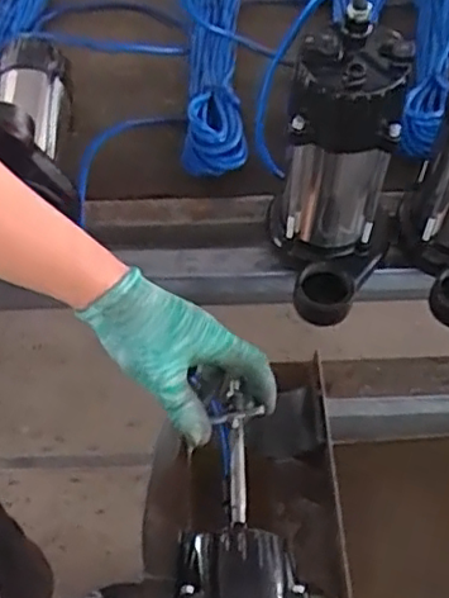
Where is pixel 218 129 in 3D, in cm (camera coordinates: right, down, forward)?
(-0.7, -18.6, 81.0)

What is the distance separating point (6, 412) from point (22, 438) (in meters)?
0.069

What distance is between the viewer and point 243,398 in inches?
23.42

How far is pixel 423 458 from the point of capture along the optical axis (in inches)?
29.27

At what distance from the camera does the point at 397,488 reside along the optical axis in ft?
2.419

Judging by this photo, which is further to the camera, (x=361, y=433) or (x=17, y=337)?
(x=17, y=337)

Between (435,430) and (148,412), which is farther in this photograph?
(148,412)

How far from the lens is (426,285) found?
0.760m

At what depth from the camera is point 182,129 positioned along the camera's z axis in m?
0.838

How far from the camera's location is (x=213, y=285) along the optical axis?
2.502 feet

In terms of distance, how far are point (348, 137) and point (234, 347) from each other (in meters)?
0.190

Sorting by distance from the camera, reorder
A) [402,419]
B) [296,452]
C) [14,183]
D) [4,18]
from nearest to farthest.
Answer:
[14,183], [296,452], [402,419], [4,18]

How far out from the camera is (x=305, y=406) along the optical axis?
65.3 cm

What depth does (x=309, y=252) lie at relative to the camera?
734 mm

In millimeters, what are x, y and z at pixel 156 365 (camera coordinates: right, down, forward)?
(-51, 50, 546)

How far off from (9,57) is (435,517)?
679mm

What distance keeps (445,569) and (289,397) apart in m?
0.248

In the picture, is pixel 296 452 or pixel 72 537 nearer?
pixel 296 452

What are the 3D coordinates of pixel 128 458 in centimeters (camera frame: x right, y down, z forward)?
(-17.7, 29.2, 134.5)

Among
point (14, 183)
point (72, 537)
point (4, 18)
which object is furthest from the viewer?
point (72, 537)

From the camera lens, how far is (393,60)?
584 millimetres

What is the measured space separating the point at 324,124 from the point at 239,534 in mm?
322

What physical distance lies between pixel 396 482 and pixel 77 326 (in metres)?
1.025
